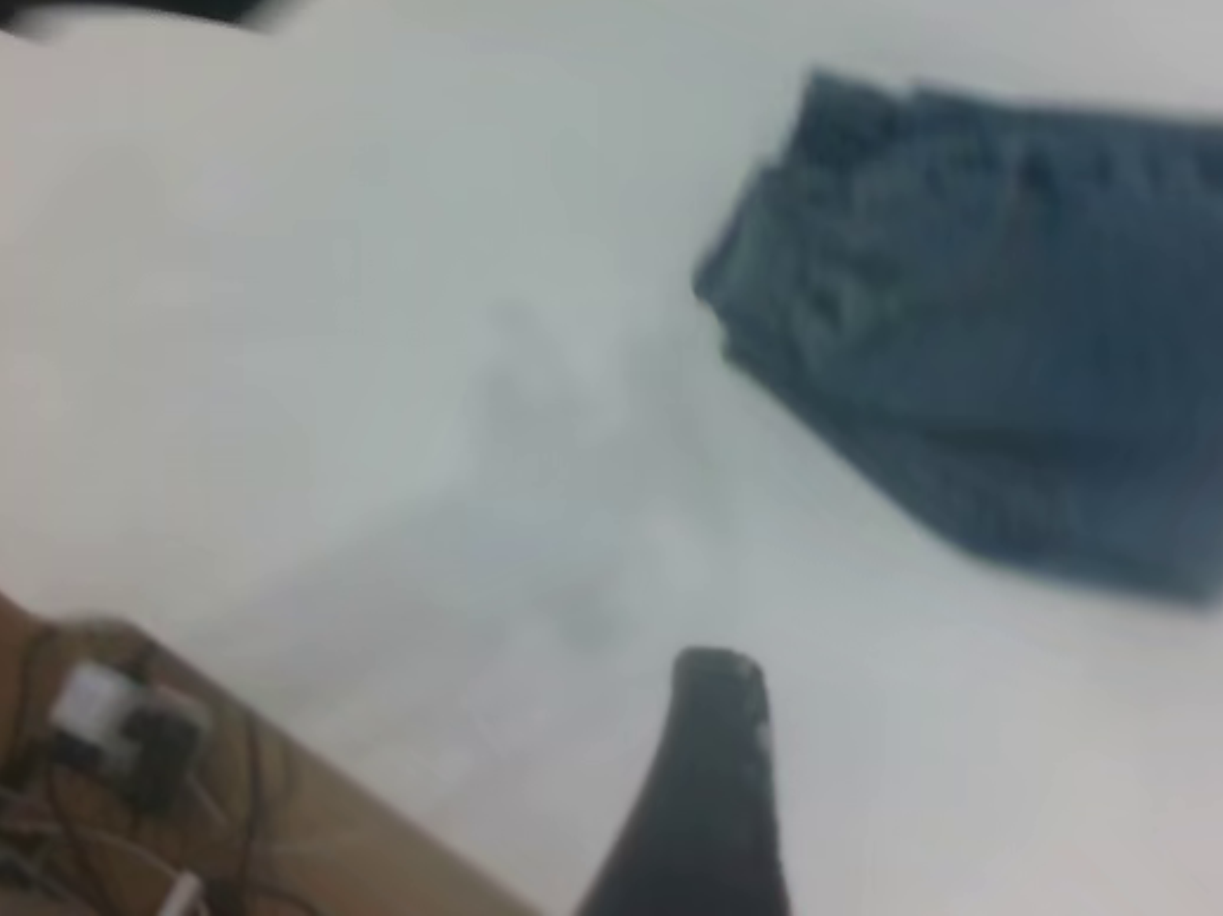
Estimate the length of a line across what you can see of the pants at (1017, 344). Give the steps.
True size ≈ 20.3 cm
Edges: (976, 552), (1064, 110)
Size in the image = sqrt((1064 - 976)^2 + (552 - 110)^2) = 451 px
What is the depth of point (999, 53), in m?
0.71
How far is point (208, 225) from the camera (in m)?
0.82
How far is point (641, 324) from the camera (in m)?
0.69
